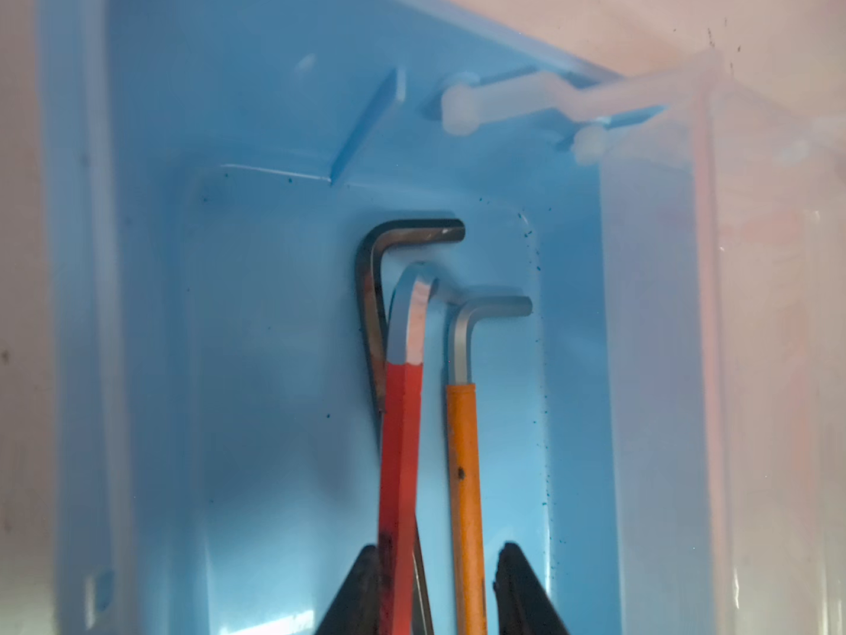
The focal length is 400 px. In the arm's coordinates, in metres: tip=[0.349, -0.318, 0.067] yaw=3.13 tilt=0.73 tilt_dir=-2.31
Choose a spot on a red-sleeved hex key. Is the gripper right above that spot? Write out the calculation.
Red-sleeved hex key: pixel (397, 464)
Going straight down, the gripper lands at: (355, 508)
Gap right in the picture ≈ -0.008 m (measured parallel to the ground, though from here the point appears right of the landing spot)
Gap up in the picture ≈ 0.024 m
Picture right, in the arm's axes = (cos(yaw), sin(yaw)) = (cos(3.13), sin(3.13)) = (-1.000, 0.012)
Picture up, in the arm's axes = (-sin(yaw), cos(yaw)) = (-0.012, -1.000)
Move = gap right × picture right + gap up × picture up = -0.008 × (-1.000, 0.012) + 0.024 × (-0.012, -1.000) = (0.008, -0.024) m
New position = tip + move = (0.349, -0.318) + (0.008, -0.024) = (0.357, -0.342) m
Length of the move = √(0.008² + (-0.024)²) = 0.025 m
Lined up (within 0.02 m)? 0.025 ≥ 0.02, so no
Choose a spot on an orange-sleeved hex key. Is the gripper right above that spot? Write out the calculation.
Orange-sleeved hex key: pixel (464, 488)
Going straight down, the gripper lands at: (355, 508)
Gap right in the picture ≈ 0.040 m
Gap up in the picture ≈ 0.002 m
Picture right, in the arm's axes = (cos(yaw), sin(yaw)) = (cos(3.13), sin(3.13)) = (-1.000, 0.012)
Picture up, in the arm's axes = (-sin(yaw), cos(yaw)) = (-0.012, -1.000)
Move = gap right × picture right + gap up × picture up = 0.040 × (-1.000, 0.012) + 0.002 × (-0.012, -1.000) = (-0.040, -0.002) m
New position = tip + move = (0.349, -0.318) + (-0.040, -0.002) = (0.309, -0.320) m
Length of the move = √((-0.040)² + (-0.002)²) = 0.040 m
Lined up (within 0.02 m)? 0.040 ≥ 0.02, so no
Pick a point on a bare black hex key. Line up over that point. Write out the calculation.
Bare black hex key: pixel (373, 291)
Going straight down, the gripper lands at: (355, 508)
Gap right in the picture ≈ 0.003 m
Gap up in the picture ≈ 0.070 m
Picture right, in the arm's axes = (cos(yaw), sin(yaw)) = (cos(3.13), sin(3.13)) = (-1.000, 0.012)
Picture up, in the arm's axes = (-sin(yaw), cos(yaw)) = (-0.012, -1.000)
Move = gap right × picture right + gap up × picture up = 0.003 × (-1.000, 0.012) + 0.070 × (-0.012, -1.000) = (-0.004, -0.070) m
New position = tip + move = (0.349, -0.318) + (-0.004, -0.070) = (0.345, -0.388) m
Length of the move = √((-0.004)² + (-0.070)²) = 0.070 m
Lined up before moving (within 0.02 m)? 0.070 ≥ 0.02, so no
